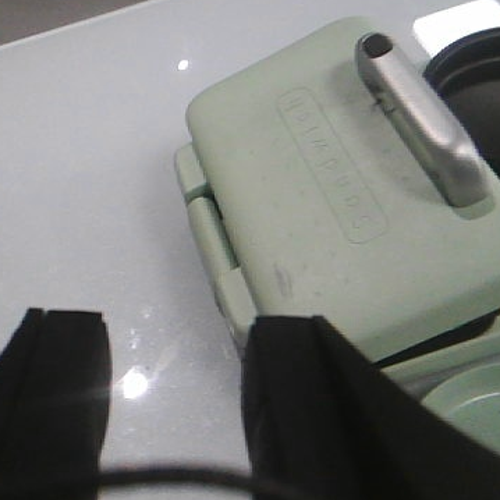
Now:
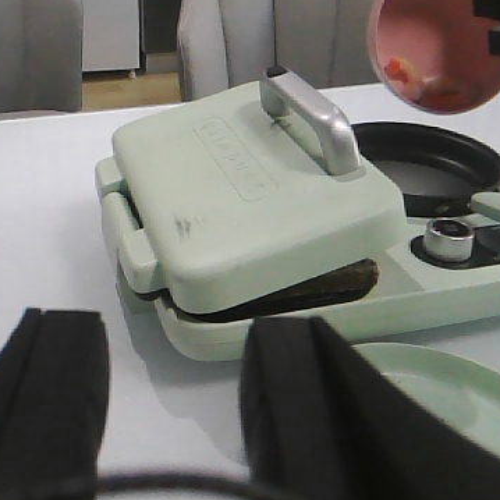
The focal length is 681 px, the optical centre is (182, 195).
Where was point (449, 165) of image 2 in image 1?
out of view
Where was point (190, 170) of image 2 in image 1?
[282, 183]
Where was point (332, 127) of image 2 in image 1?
[453, 153]
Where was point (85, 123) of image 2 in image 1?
[144, 20]
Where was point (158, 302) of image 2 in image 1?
hidden
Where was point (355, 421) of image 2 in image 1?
on the gripper
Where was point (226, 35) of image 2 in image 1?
out of view
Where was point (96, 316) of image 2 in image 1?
on the gripper
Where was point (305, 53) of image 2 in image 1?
out of view
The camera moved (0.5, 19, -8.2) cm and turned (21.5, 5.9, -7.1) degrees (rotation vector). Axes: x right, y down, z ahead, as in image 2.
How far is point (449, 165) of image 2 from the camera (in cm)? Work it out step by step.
In image 1: out of view, so can't triangulate
Depth: about 65.3 cm
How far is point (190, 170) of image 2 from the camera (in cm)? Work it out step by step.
In image 1: (282, 183)
Lens distortion: small
Corrected for the turn = (282, 183) rotated by (-21.5, -5.9, 7.1) degrees = (199, 457)
Parallax in y = 457 - 170 = 287 px
Pixels from centre = 457 - 195 = 262 px
Depth = (focal length * move down - pixels from centre * move ahead) / parallax = (681 * 19 - 262 * (-8.2)) / 287 = (12939 - (-2148.4)) / 287 = 15087.4 / 287 = 52.6 cm
